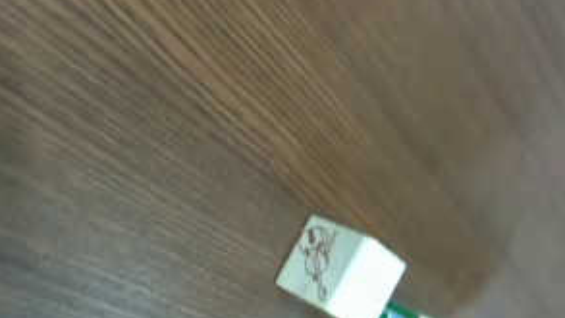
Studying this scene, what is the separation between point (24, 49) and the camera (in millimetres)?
149

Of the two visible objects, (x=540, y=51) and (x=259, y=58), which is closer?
(x=259, y=58)

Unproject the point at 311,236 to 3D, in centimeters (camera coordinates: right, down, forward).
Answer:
(1.0, 2.9, 24.1)

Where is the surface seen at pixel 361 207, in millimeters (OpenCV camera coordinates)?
(31, 20, 269)

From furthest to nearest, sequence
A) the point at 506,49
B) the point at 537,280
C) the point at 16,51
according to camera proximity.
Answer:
1. the point at 537,280
2. the point at 506,49
3. the point at 16,51

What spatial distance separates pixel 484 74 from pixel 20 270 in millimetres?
232

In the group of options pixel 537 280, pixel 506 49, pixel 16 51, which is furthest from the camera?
pixel 537 280

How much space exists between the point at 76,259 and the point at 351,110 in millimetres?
122

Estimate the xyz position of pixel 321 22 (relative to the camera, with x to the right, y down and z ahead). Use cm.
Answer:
(1.2, -4.7, 22.5)

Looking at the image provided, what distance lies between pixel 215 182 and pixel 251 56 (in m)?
0.042

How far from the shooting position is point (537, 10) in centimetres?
33.4

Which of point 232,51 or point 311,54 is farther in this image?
point 311,54

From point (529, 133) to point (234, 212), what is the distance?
0.206 m

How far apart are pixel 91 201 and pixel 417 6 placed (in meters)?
0.155

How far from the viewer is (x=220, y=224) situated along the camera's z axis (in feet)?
0.698

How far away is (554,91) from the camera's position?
37.0 cm

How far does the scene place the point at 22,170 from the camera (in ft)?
0.509

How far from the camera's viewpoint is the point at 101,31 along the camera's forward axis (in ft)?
0.537

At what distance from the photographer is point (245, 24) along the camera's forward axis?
0.657ft

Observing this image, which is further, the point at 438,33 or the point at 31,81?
the point at 438,33

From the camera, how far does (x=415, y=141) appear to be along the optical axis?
285mm

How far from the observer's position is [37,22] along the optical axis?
0.150 m

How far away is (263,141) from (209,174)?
2.5 cm
